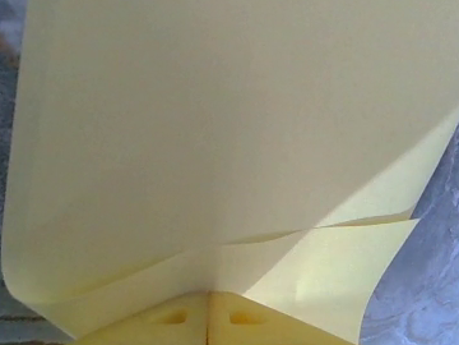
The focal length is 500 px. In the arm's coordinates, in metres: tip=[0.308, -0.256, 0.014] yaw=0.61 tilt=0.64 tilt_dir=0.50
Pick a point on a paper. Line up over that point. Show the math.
Paper: at (292, 17)
Where the gripper would land: (198, 316)
Error right in the image ≈ 0.017 m
Error up in the image ≈ 0.054 m
Image right, in the arm's axes = (cos(yaw), sin(yaw)) = (cos(0.61), sin(0.61)) = (0.820, 0.573)
Image up, in the arm's axes = (-sin(yaw), cos(yaw)) = (-0.573, 0.820)
Move = error right × image right + error up × image up = 0.017 × (0.820, 0.573) + 0.054 × (-0.573, 0.820) = (-0.017, 0.054) m
Goal = tip + move = (0.308, -0.256) + (-0.017, 0.054) = (0.291, -0.202) m
Length of the move = √((-0.017)² + 0.054²) = 0.057 m
Lined up to begin with (within 0.02 m)? 0.057 ≥ 0.02, so no
